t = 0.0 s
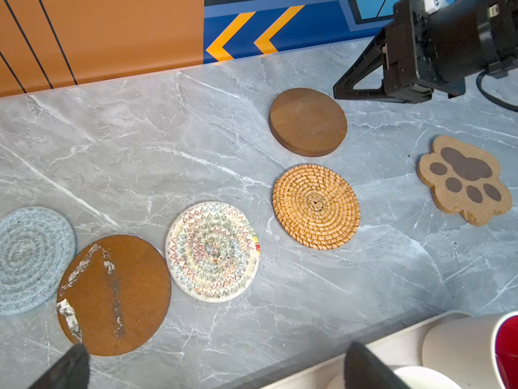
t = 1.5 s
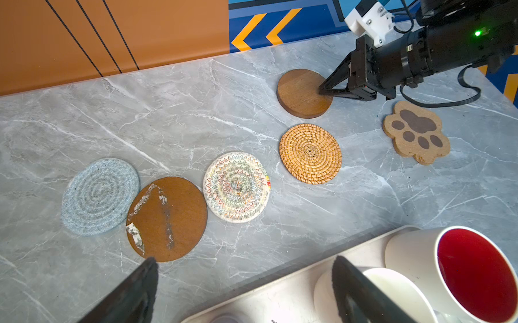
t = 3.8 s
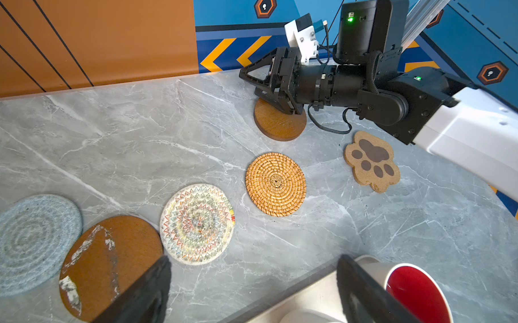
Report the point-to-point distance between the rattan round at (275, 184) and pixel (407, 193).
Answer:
27.0 cm
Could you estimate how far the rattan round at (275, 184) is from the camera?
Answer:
32.9 cm
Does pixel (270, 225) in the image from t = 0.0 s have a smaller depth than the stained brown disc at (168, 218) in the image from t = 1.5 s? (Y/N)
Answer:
N
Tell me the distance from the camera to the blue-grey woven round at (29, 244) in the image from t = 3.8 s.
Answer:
22.9 cm
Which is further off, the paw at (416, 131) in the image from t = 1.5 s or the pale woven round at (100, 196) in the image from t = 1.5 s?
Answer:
the paw
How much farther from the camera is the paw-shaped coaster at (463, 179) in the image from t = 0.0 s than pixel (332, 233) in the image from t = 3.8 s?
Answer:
9.9 cm
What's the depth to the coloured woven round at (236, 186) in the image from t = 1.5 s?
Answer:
30.0 cm
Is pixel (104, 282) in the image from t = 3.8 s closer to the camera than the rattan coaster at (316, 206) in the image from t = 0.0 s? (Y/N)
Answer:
Y
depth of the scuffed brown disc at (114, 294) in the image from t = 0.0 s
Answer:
26.4 cm
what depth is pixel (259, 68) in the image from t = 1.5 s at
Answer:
41.1 cm
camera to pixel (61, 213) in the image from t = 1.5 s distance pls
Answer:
26.0 cm
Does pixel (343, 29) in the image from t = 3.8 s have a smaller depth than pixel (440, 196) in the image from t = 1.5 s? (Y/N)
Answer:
Y
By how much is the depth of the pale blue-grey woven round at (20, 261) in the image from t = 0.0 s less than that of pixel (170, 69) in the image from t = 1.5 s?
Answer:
12.2 cm
